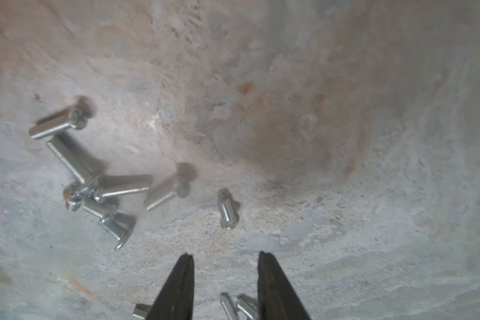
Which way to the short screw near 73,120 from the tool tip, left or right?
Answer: left
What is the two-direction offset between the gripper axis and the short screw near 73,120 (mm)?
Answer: left: 54, up: 51
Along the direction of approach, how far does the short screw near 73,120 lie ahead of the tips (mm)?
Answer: 14
